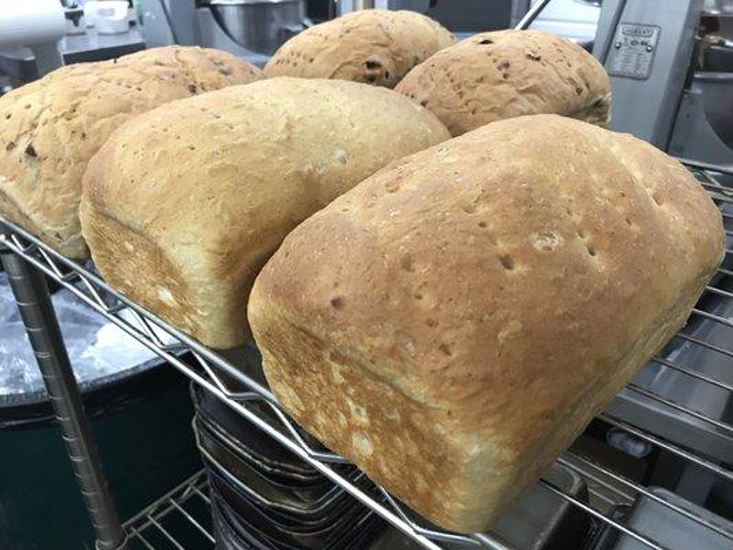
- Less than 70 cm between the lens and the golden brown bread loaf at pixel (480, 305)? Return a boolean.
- True
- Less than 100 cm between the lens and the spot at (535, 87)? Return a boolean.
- True
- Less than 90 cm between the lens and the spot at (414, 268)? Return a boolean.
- True
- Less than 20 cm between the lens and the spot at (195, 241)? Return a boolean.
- False
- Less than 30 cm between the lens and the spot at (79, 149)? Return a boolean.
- False
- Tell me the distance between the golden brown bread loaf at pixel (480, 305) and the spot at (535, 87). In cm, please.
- 20.2 cm.
